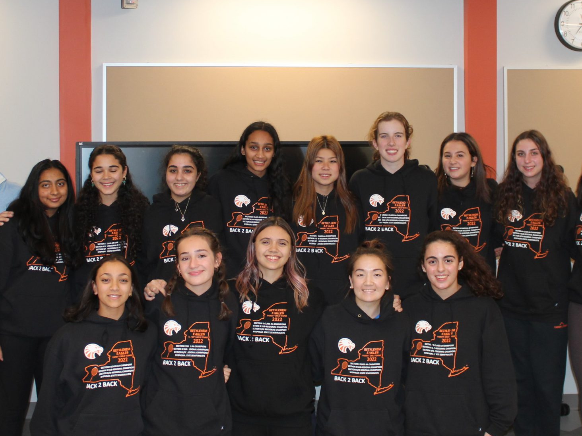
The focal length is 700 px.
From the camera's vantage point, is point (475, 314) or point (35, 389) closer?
point (475, 314)

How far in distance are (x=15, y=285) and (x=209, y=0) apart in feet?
7.30

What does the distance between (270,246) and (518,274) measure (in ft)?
4.17

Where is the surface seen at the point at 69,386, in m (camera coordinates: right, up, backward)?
(-0.81, -0.61, -2.67)

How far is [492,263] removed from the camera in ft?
11.4

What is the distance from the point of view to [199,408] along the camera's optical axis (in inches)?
107

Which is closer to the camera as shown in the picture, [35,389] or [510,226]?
[510,226]

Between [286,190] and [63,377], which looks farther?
[286,190]

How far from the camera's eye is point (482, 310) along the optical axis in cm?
294

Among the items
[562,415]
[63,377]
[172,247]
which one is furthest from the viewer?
[562,415]

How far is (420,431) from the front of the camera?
2956mm

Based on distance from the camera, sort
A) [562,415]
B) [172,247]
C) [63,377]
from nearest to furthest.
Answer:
1. [63,377]
2. [172,247]
3. [562,415]

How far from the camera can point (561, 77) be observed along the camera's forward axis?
175 inches

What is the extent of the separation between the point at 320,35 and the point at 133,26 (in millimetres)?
1182

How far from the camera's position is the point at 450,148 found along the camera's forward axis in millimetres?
3432

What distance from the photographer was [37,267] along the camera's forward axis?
10.2ft

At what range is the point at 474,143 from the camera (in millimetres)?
3421

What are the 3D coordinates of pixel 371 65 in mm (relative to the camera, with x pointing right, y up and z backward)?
(516, 980, -4443)

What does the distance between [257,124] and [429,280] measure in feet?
3.75

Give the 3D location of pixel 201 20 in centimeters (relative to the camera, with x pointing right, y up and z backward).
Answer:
(-57, 126, -442)

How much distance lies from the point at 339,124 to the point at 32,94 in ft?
6.32

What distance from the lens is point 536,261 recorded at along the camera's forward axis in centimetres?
332

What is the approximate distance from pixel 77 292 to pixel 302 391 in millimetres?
1105
